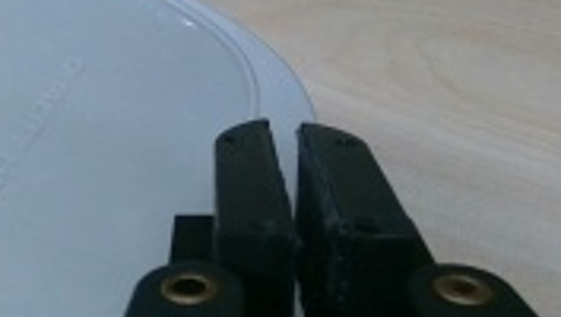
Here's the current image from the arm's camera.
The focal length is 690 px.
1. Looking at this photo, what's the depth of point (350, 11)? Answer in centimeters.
27.3 centimeters.
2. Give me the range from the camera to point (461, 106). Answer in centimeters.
24.9 centimeters.
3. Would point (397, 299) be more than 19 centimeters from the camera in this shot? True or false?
False.
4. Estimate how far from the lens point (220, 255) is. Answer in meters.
0.078 meters.
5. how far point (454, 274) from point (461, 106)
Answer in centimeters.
18.1 centimeters.
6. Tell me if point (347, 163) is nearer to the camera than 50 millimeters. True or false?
False.
